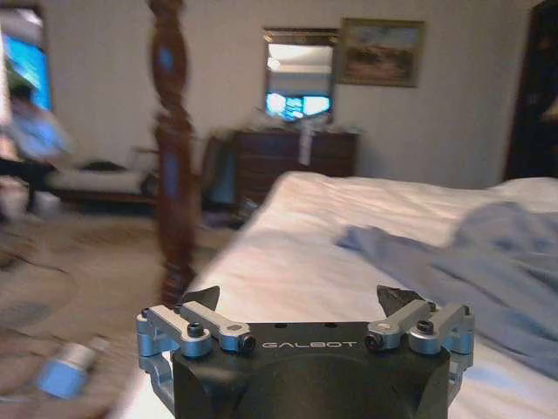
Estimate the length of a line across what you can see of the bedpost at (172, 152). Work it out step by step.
Actual size ≈ 6.2 cm
Edge pixels: (159, 153), (189, 152)
Apparent size = sqrt((189 - 159)^2 + (153 - 152)^2) = 30 px
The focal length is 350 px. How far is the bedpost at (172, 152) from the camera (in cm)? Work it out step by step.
Distance = focal length * actual size / apparent size = 350 * 6.2 / 30 = 72.3 cm
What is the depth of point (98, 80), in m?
3.688
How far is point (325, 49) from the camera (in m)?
3.421
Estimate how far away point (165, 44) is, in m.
0.668
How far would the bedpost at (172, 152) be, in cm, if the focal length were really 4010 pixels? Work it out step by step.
Distance = focal length * actual size / apparent size = 4010 * 6.2 / 30 = 828.7 cm
